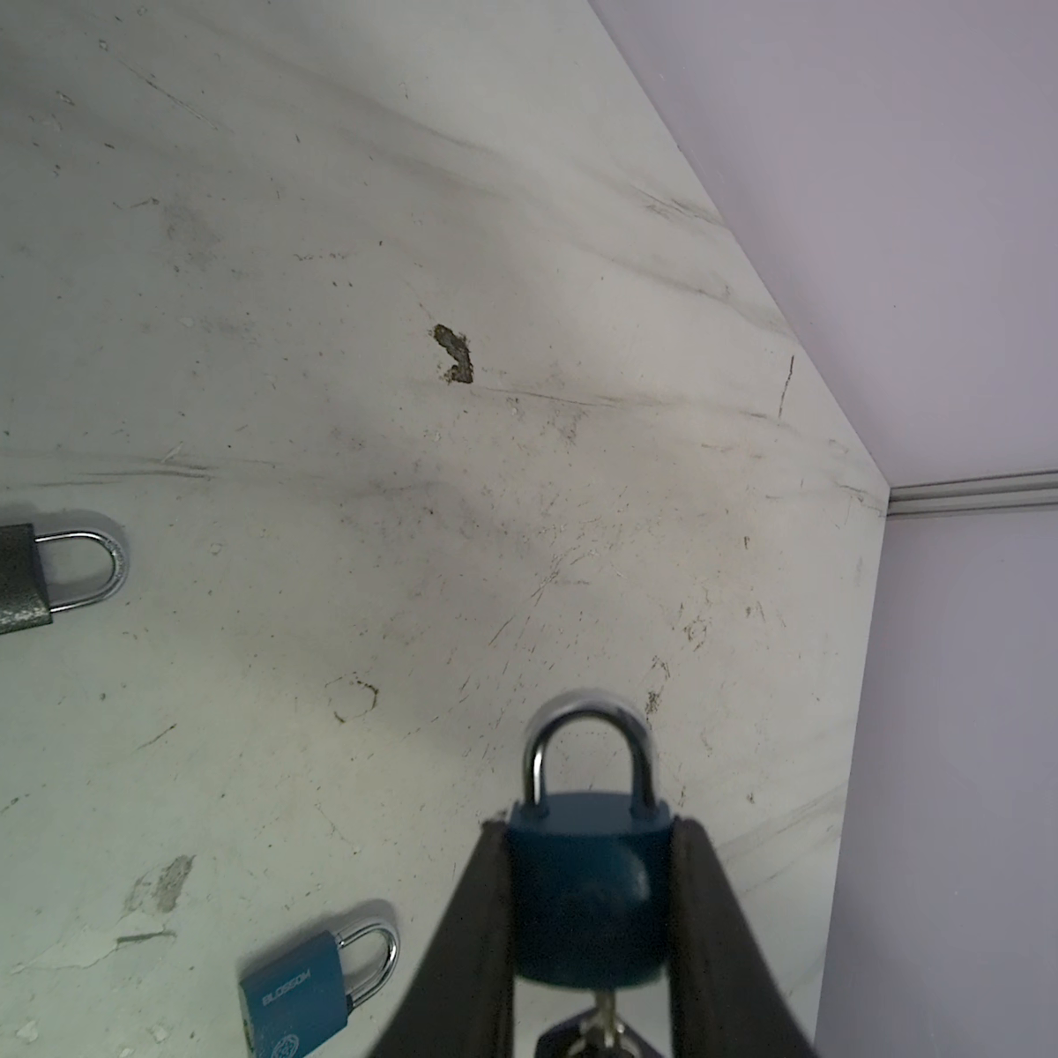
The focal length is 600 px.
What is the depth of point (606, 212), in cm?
41.1
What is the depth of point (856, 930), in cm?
62.9
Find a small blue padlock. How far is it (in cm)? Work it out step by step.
Pixel: (589, 843)
Edge pixels: (507, 836), (668, 843)
Size in the image = √((668 - 507)² + (843 - 836)²) = 161 px
True size ≈ 2.3 cm
Distance from the camera = focal length · true size / size in the image = 600 · 2.3 / 161 = 8.6 cm
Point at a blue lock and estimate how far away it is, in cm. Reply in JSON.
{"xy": [295, 1001], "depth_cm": 23.4}
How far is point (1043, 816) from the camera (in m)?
0.574
